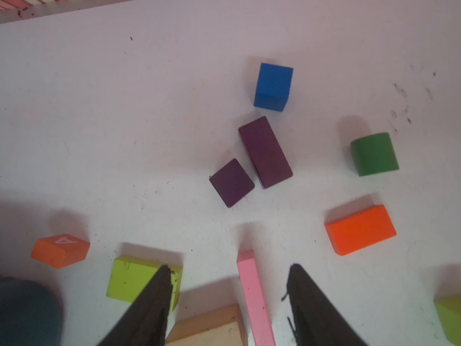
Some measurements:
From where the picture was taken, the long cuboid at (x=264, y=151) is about 0.200 m away.
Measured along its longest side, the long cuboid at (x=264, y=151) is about 0.060 m.
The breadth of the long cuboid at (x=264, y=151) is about 0.030 m.
